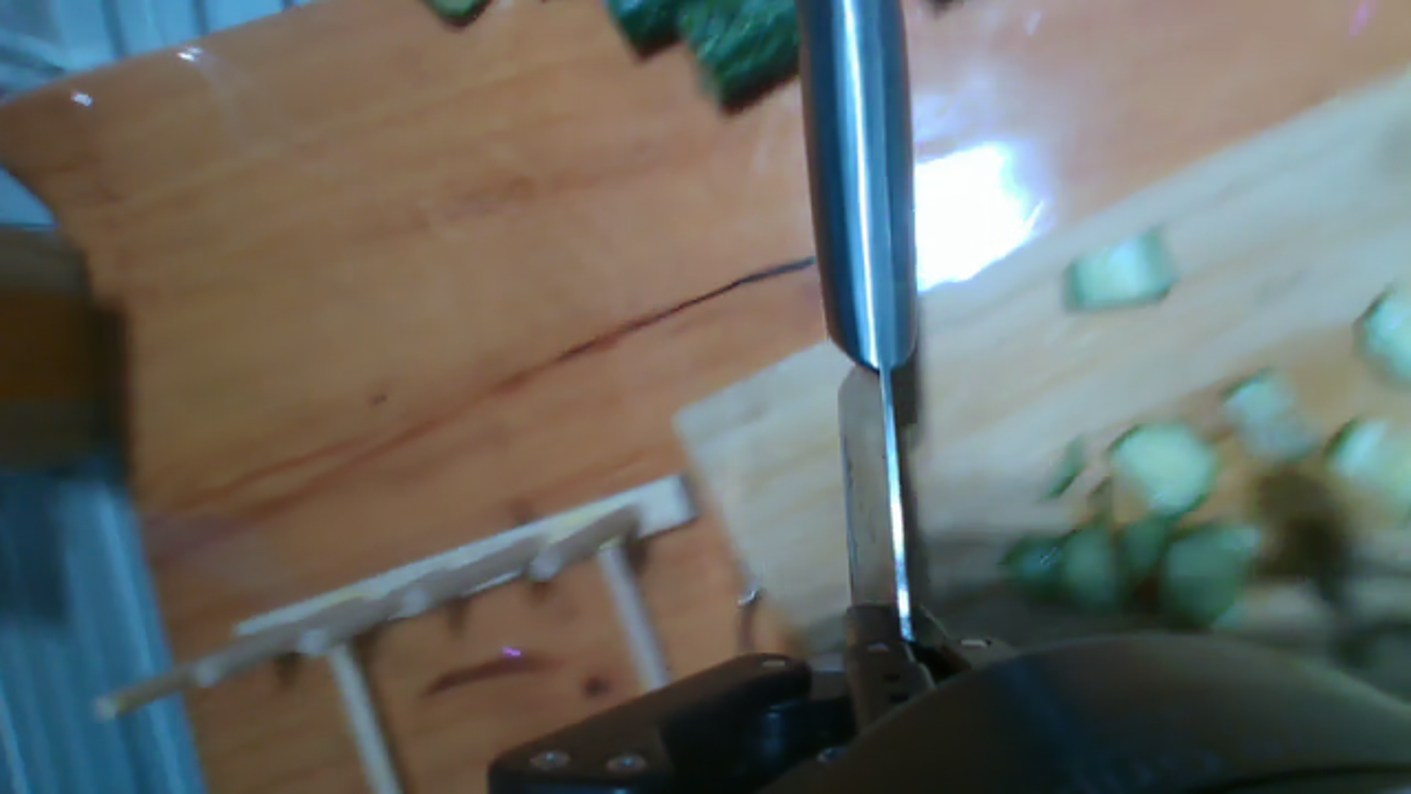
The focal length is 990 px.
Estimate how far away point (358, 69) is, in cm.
43.6
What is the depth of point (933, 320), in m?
0.368
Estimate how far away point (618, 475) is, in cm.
41.5
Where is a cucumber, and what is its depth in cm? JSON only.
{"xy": [1162, 459], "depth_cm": 34.7}
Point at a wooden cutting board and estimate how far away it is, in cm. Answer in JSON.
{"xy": [1286, 217], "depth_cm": 34.2}
